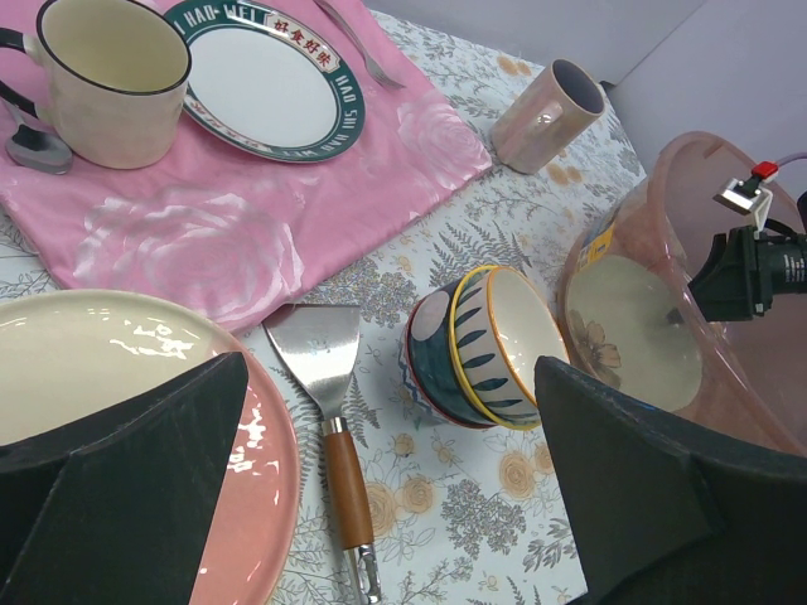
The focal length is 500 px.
The estimated width of the wooden handle is 2 centimeters.
At its longest, the wooden handle measures roughly 8 centimeters.
Comparing how far the wooden handle and the white blue-rimmed plate near (x=272, y=91) are from the camera, the farther is the white blue-rimmed plate.
